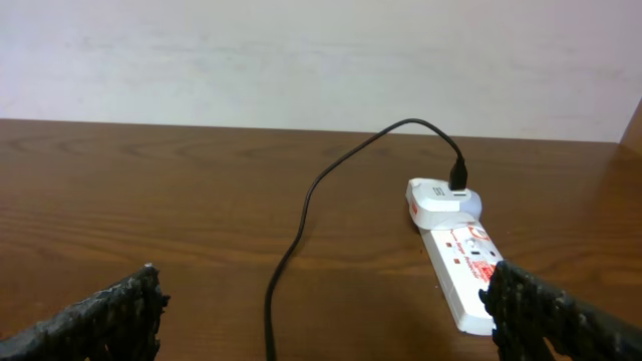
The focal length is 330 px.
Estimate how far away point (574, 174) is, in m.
0.479
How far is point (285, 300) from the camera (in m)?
0.286
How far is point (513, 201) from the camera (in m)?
0.422
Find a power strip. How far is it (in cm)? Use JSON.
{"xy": [464, 255], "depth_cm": 30.2}
